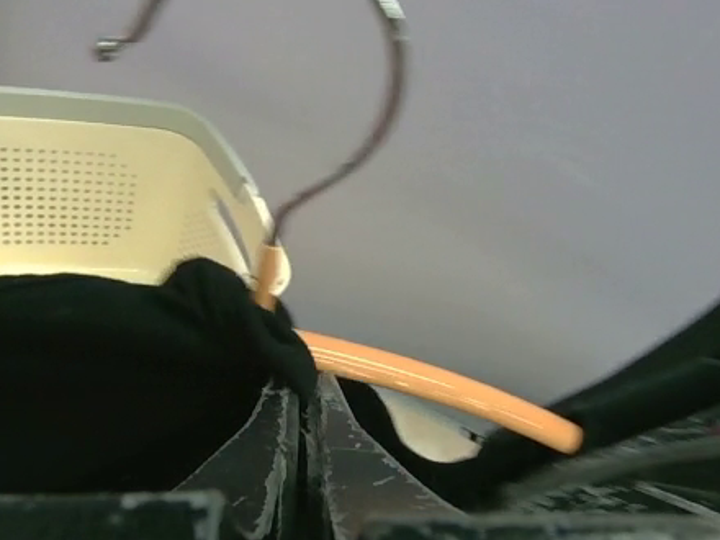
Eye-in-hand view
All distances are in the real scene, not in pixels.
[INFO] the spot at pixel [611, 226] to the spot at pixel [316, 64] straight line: 29 cm
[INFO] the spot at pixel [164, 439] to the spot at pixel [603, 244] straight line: 50 cm
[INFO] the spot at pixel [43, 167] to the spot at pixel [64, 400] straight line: 47 cm
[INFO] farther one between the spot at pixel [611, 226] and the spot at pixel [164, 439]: the spot at pixel [611, 226]
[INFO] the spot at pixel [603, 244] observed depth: 58 cm
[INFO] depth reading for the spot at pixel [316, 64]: 57 cm
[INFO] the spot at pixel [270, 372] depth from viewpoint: 13 cm
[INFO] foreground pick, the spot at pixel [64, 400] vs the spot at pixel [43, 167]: the spot at pixel [64, 400]
